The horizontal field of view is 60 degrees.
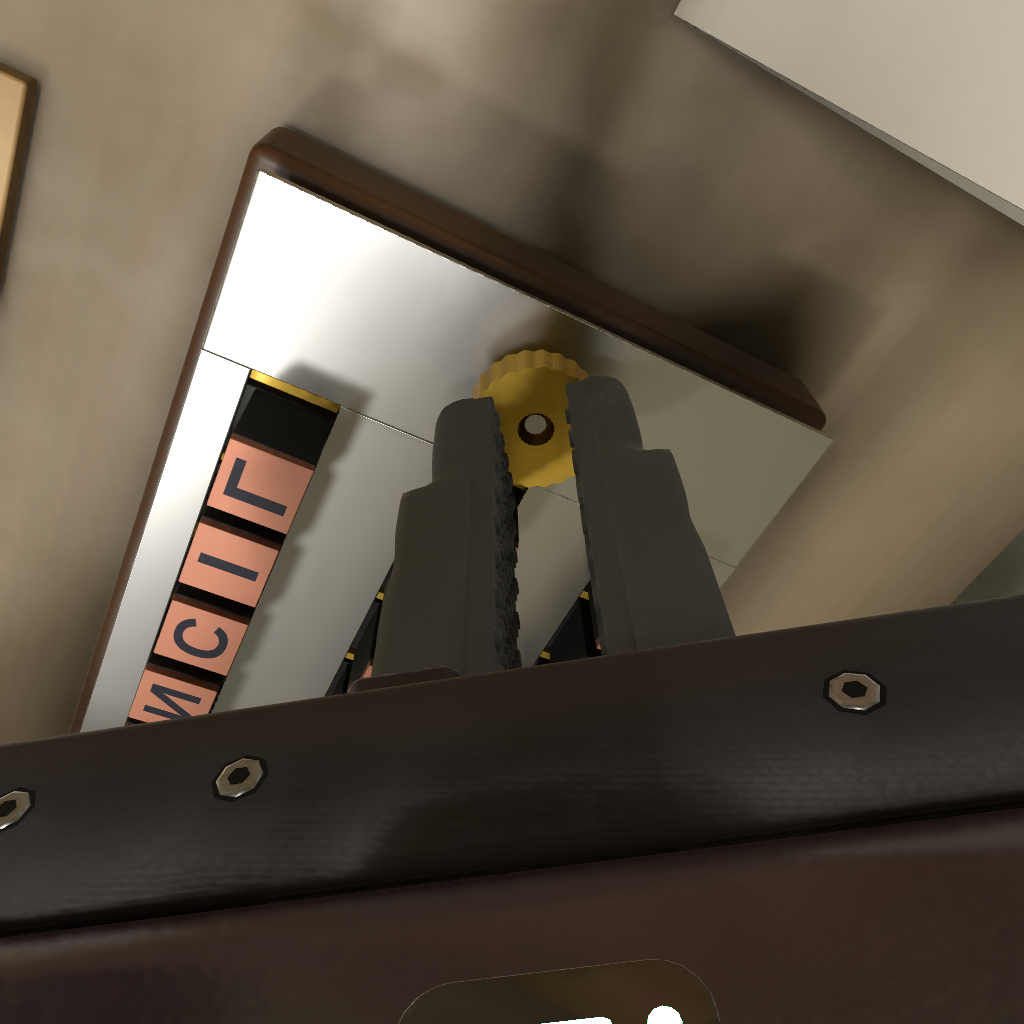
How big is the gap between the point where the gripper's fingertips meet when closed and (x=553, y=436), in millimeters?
3

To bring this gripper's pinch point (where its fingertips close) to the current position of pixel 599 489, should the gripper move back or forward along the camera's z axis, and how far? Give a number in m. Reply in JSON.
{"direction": "back", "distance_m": 0.038}

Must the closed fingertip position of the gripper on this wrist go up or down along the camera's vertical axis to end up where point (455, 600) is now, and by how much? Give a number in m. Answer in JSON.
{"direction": "down", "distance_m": 0.025}

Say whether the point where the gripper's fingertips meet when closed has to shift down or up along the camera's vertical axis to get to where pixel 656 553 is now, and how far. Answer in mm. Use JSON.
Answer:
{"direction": "down", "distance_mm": 19}

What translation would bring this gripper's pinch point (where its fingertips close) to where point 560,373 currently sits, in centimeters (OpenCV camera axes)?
(0.4, -1.0, -0.7)

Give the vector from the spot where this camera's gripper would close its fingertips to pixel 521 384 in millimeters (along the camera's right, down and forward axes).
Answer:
(-3, -9, -6)

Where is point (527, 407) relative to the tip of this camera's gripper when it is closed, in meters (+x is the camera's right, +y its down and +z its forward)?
(-0.002, -0.005, -0.003)

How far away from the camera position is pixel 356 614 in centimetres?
20.4

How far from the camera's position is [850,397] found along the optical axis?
217 mm

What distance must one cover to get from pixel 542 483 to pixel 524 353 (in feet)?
0.08

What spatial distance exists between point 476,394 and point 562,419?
0.02 meters

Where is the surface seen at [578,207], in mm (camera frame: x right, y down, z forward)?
(14, -66, 191)

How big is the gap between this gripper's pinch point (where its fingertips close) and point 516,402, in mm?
8

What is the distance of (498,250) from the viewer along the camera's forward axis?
17.7cm

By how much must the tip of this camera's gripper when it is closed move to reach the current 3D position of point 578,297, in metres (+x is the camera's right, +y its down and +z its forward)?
(0.009, -0.029, 0.015)

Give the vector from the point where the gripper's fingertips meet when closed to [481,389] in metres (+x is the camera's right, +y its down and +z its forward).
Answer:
(-0.010, -0.008, -0.004)

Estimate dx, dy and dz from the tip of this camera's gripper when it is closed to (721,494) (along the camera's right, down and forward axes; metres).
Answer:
(0.040, 0.010, 0.024)

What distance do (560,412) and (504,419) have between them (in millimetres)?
10

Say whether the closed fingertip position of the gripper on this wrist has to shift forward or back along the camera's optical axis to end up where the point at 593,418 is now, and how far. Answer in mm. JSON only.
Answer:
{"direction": "back", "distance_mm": 21}

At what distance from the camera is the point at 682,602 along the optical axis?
10.1cm
